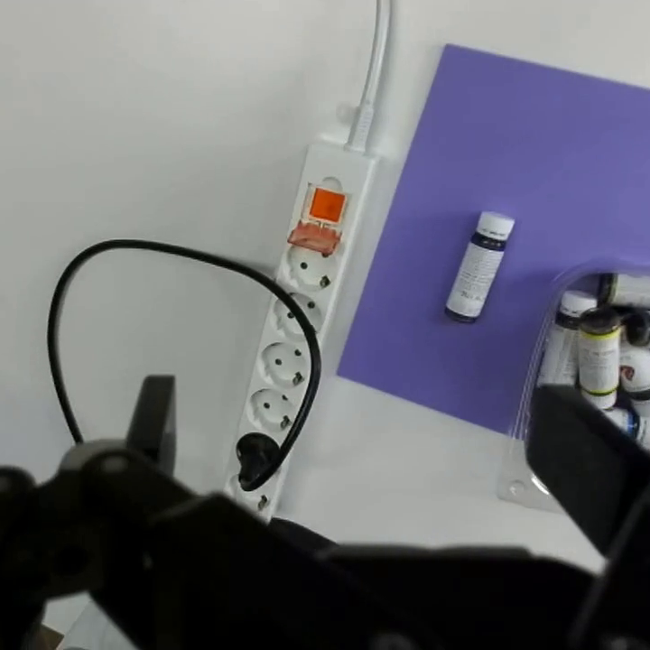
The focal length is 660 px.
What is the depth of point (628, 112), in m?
0.422
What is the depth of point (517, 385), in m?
0.505
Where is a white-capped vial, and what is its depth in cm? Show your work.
Pixel: (492, 233)
Edge pixels: (458, 320), (499, 214)
Span in the image = sqrt((499 - 458)^2 + (320 - 214)^2) = 114 px
Physical span: about 7.9 cm
Depth = focal length * physical span / span in the image = 660 * 7.9 / 114 = 45.7 cm
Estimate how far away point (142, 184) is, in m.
0.545
